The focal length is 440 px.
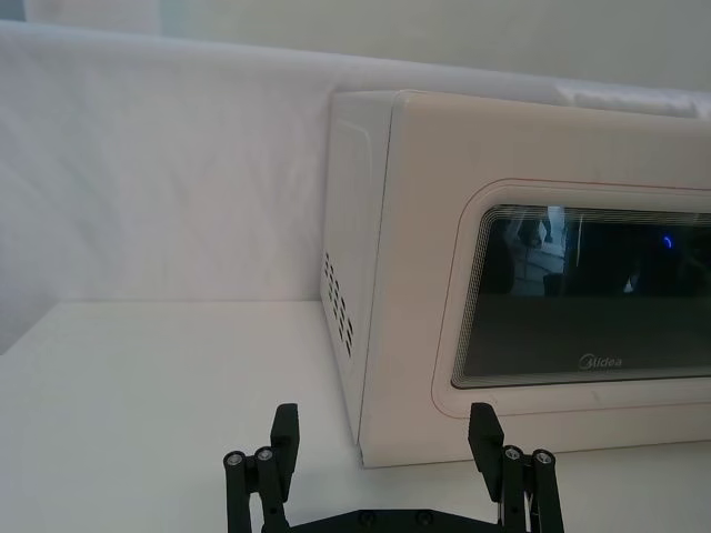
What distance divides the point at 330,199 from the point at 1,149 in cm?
34.2

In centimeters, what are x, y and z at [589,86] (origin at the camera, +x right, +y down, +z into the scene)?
(28.5, -22.4, 54.1)

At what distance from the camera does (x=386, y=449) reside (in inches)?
11.71

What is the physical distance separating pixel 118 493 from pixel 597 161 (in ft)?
1.187

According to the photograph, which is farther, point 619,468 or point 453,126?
point 619,468

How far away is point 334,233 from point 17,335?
41.2 centimetres

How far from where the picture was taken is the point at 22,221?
481 millimetres

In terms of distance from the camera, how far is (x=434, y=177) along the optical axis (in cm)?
22.3

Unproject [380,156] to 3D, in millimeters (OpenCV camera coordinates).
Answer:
(12, -62, 249)

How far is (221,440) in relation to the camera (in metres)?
0.344

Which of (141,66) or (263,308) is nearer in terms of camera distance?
(141,66)

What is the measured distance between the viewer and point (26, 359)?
0.409 meters

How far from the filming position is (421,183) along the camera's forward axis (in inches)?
8.81

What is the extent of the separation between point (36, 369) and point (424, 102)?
41.3 centimetres

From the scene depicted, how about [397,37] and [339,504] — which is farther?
[397,37]

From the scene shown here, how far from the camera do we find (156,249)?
518 mm

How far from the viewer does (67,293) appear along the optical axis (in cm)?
51.8
